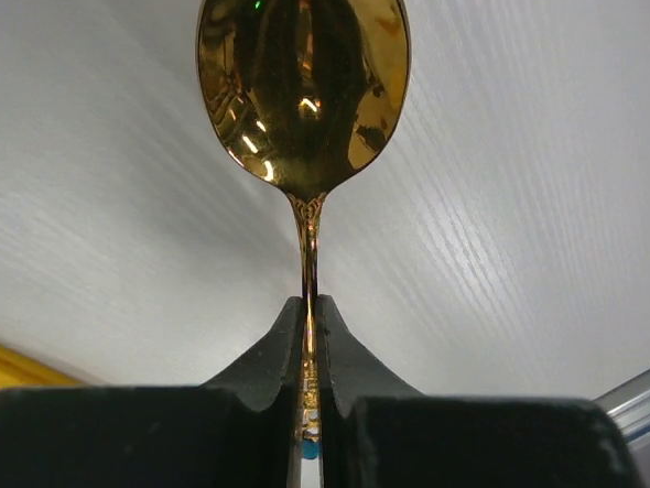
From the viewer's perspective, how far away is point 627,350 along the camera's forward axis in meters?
0.26

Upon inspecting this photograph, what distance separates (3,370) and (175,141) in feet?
0.35

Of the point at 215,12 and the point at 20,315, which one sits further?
the point at 20,315

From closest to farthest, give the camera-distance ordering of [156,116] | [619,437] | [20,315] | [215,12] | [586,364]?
[619,437]
[215,12]
[156,116]
[20,315]
[586,364]

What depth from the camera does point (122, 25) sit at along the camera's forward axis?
0.342 feet

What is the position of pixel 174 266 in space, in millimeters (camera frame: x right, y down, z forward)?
(-51, 8, 147)

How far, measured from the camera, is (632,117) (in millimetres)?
160

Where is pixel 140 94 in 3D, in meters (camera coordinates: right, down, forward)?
(-0.049, -0.040, 0.114)

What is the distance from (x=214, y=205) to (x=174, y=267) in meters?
0.03

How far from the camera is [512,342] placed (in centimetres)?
22.6

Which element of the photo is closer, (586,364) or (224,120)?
(224,120)

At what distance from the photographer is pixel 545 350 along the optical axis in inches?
9.43

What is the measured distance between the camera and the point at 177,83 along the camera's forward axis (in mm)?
115

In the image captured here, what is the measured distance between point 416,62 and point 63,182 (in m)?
0.11

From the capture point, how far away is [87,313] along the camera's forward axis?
0.15 m

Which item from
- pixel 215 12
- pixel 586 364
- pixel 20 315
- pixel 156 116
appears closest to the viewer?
pixel 215 12

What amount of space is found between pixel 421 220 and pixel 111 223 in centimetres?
10.7

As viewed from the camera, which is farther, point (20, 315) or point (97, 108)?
point (20, 315)

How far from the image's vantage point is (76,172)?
0.397 feet

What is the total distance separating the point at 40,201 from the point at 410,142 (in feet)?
0.38

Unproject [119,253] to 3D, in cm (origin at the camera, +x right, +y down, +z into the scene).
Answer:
(-6.7, 0.3, 13.9)

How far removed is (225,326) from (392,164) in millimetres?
89

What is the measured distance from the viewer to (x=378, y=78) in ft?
0.35
